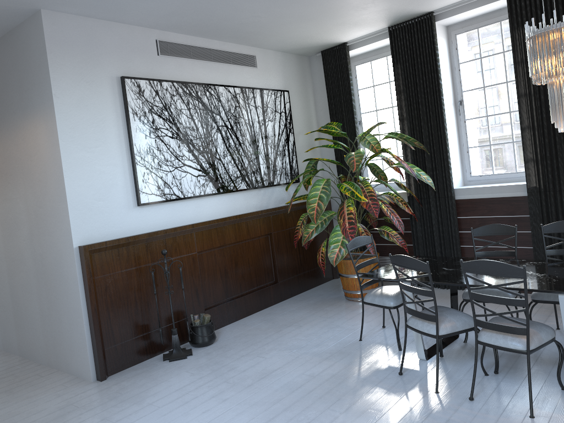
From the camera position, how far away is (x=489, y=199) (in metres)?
5.54

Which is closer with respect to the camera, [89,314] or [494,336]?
[494,336]

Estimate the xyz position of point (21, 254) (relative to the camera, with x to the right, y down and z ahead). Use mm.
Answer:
(-2691, 648, 5035)

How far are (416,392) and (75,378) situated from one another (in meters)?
3.05

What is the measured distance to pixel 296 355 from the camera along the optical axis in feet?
14.4

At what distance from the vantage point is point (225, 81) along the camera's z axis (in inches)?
231

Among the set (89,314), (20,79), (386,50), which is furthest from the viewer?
(386,50)

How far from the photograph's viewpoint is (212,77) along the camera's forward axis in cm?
571

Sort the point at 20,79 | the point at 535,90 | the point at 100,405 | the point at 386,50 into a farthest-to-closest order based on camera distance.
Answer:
the point at 386,50 → the point at 535,90 → the point at 20,79 → the point at 100,405

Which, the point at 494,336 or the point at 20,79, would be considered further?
the point at 20,79

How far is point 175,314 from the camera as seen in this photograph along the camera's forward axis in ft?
16.5

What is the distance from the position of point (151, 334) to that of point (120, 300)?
0.50 m

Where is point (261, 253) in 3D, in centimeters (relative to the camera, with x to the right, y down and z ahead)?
(-25, 78, 615)

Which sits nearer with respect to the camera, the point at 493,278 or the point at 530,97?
the point at 493,278

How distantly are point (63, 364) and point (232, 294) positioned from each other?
1892 millimetres

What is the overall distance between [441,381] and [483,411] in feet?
1.58

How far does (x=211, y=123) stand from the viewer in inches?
220

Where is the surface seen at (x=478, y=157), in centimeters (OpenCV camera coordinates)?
(240, -42, 595)

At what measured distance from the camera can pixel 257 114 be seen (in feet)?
20.4

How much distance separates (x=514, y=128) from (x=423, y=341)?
2802 mm

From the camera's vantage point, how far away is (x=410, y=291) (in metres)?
3.54

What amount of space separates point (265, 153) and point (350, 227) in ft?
5.56

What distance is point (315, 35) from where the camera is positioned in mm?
6110
